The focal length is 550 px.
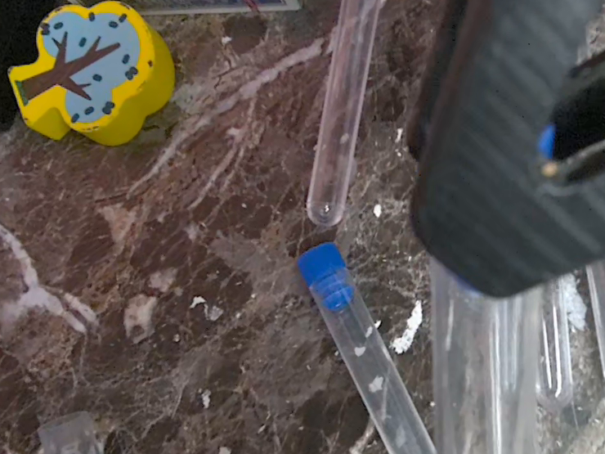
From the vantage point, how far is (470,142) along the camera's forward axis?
5.5cm

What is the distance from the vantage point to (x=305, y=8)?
0.789 feet

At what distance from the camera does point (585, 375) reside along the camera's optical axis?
0.175 metres

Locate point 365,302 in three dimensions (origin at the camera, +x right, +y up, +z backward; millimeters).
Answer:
(24, -26, -207)

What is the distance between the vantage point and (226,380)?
21.9 centimetres

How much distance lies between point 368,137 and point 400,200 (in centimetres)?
2.7

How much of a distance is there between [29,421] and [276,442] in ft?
0.308

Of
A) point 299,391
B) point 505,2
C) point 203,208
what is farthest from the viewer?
point 203,208

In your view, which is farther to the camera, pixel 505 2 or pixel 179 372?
pixel 179 372

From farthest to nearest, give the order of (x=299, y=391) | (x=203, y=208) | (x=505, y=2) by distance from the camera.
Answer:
(x=203, y=208) > (x=299, y=391) > (x=505, y=2)

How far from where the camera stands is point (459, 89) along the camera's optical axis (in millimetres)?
53

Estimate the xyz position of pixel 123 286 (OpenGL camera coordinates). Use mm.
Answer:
(-63, -22, -240)

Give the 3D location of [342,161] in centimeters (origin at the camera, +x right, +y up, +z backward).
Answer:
(1.6, 2.3, -21.5)

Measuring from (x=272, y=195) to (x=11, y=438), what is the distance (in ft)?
0.418

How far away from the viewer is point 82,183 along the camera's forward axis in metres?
0.254

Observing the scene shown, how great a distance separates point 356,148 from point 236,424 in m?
0.106

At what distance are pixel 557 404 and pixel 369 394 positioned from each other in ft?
0.219

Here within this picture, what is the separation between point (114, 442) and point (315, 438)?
0.245 feet

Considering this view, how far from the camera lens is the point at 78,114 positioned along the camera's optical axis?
0.242m

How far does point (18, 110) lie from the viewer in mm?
269

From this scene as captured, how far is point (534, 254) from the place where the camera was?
0.058 m

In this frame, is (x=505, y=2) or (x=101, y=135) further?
(x=101, y=135)
